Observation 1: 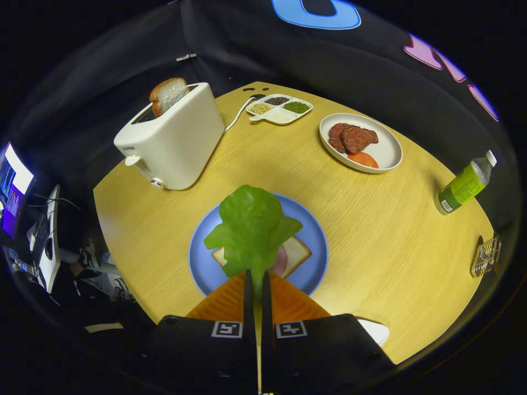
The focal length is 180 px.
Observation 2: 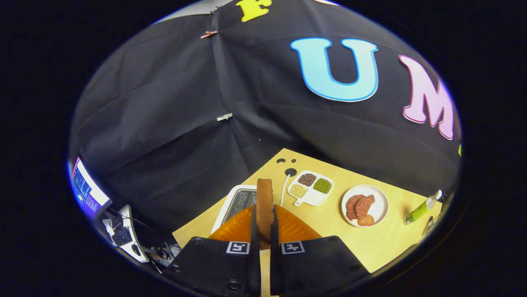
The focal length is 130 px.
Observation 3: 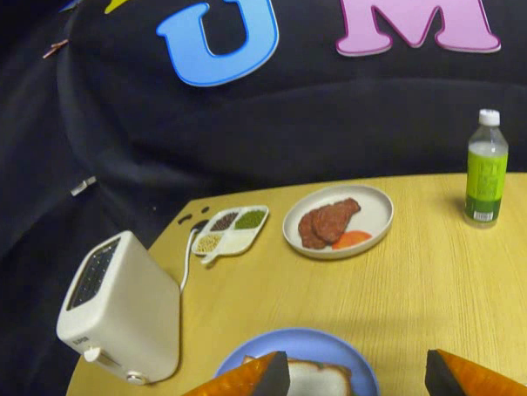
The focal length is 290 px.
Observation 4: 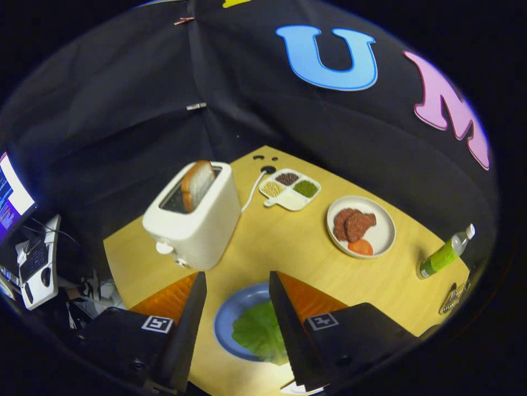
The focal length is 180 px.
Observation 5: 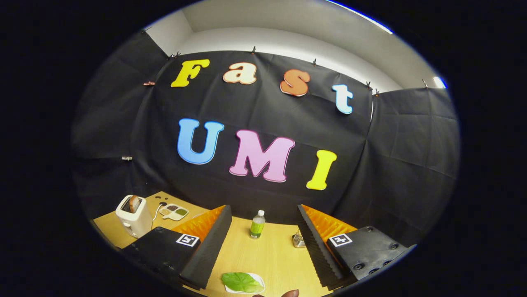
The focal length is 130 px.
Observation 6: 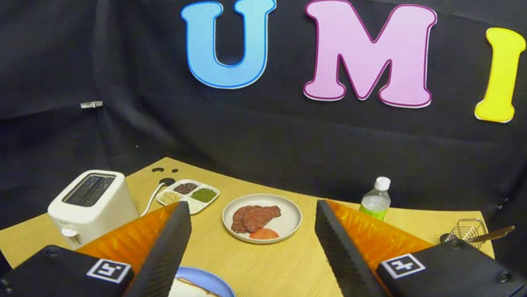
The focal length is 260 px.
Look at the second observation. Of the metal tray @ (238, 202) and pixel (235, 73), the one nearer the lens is the metal tray @ (238, 202).
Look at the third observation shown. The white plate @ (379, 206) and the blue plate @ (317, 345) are 32 centimeters apart.
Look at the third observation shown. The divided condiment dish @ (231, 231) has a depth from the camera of 61 centimeters.
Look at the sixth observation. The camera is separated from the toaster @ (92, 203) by 45 centimeters.
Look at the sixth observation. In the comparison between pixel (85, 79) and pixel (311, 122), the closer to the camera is pixel (311, 122).
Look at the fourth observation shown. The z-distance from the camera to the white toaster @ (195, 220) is 27 centimeters.
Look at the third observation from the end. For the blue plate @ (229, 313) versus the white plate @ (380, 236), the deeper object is the white plate.
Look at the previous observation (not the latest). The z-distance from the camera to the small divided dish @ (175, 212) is 60 centimeters.
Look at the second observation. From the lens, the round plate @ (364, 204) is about 35 centimeters away.
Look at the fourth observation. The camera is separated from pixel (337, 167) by 63 centimeters.
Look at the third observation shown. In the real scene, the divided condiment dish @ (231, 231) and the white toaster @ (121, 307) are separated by 34 centimeters, point to point.
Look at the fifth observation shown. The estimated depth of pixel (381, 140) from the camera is 74 centimeters.
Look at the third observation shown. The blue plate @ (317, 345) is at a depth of 29 centimeters.
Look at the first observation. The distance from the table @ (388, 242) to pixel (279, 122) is 38 centimeters.
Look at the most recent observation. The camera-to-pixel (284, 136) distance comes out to 79 centimeters.
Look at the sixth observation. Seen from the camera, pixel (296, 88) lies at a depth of 71 centimeters.
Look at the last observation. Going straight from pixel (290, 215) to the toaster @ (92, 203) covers 48 centimeters.
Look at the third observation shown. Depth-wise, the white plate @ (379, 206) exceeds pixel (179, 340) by 10 centimeters.
